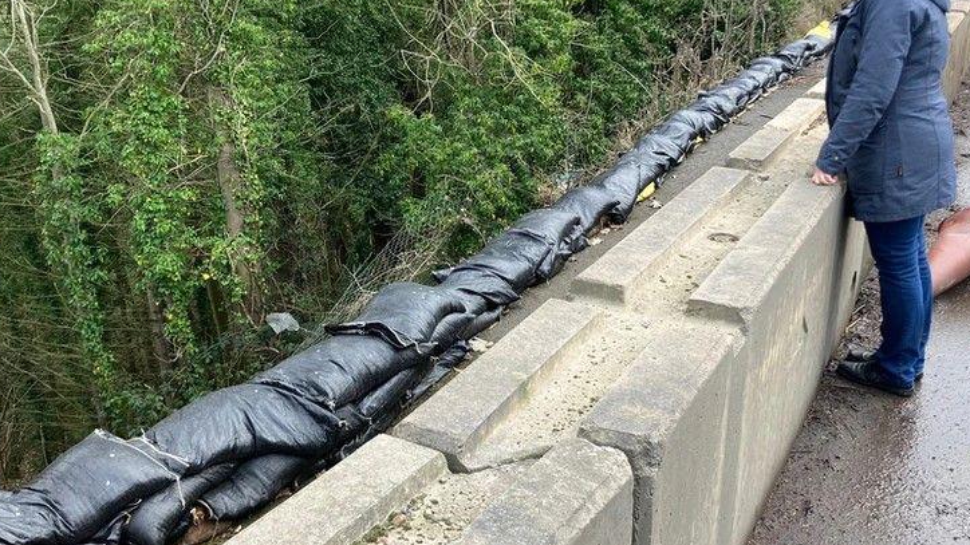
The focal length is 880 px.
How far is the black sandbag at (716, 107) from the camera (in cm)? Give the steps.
Opposite edges: (697, 96), (736, 111)
Real size ≈ 33.5 cm
Size in the image = √((736 - 697)² + (111 - 96)²) = 42 px
Distance = focal length · real size / size in the image = 880 · 33.5 / 42 = 701.9 cm
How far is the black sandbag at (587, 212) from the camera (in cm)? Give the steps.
Opposite edges: (615, 197), (582, 231)
Real size ≈ 26.0 cm
Size in the image = √((615 - 582)² + (231 - 197)²) = 47 px
Distance = focal length · real size / size in the image = 880 · 26.0 / 47 = 486.8 cm
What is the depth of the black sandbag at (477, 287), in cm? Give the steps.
Opposite edges: (439, 270), (516, 301)
Real size ≈ 35.8 cm
Size in the image = √((516 - 439)² + (301 - 270)²) = 83 px
Distance = focal length · real size / size in the image = 880 · 35.8 / 83 = 379.6 cm
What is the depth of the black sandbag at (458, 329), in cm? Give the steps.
Opposite edges: (432, 333), (474, 333)
Real size ≈ 16.2 cm
Size in the image = 474 - 432 = 42 px
Distance = focal length · real size / size in the image = 880 · 16.2 / 42 = 339.4 cm
